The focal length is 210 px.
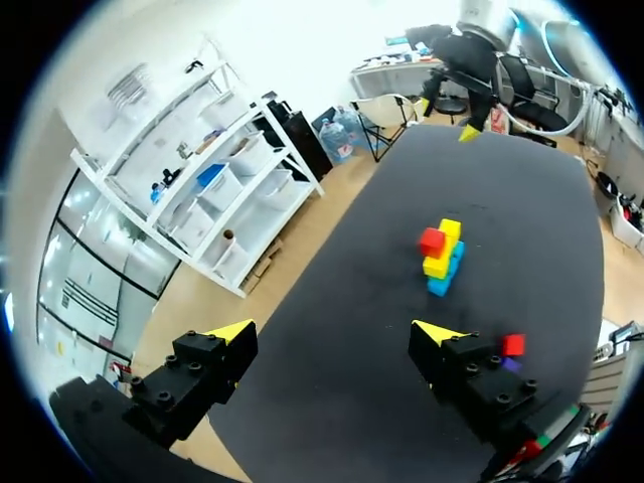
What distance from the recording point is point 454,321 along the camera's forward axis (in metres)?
0.29

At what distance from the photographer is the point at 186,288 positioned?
6.625 ft

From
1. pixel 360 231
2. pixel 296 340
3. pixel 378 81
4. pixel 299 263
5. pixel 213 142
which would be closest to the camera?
pixel 296 340

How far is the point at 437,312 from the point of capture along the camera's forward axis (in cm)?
31.7

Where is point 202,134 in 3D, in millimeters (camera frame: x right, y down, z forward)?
(-1030, -892, 1289)

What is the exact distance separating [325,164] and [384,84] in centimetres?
188.6

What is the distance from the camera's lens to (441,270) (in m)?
0.27

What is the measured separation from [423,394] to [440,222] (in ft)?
1.10

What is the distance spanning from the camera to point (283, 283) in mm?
1475

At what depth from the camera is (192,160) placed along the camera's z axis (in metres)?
1.06

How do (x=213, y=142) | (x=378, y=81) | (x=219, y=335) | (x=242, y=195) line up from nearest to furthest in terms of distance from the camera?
1. (x=219, y=335)
2. (x=213, y=142)
3. (x=242, y=195)
4. (x=378, y=81)

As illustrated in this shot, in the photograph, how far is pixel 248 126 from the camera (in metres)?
1.54

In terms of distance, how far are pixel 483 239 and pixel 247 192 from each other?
1384mm

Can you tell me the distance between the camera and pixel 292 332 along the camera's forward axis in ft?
1.35

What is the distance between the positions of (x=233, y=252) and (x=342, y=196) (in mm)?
964

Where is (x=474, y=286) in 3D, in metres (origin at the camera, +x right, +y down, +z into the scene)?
(0.250, 0.071, 0.306)

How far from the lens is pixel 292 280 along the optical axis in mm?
1457

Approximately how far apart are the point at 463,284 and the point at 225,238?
53.74 inches

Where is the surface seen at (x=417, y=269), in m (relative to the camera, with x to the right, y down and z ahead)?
(0.161, 0.044, 0.378)

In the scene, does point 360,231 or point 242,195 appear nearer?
point 360,231

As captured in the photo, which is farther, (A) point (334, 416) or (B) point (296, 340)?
(B) point (296, 340)

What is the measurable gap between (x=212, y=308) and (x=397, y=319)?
181.2cm

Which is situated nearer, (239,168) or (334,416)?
(334,416)
